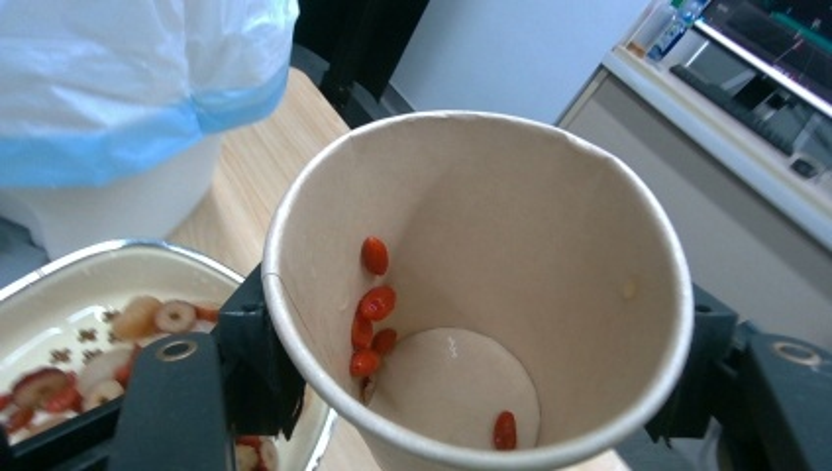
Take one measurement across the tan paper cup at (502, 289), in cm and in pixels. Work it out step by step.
Actual size ≈ 6.9 cm
Edge pixels: (268, 293), (689, 287)
Size in pixels = √((689 − 268)² + (293 − 287)²) = 421 px
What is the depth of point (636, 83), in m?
1.241
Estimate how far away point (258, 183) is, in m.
0.448
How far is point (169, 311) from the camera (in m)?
0.198
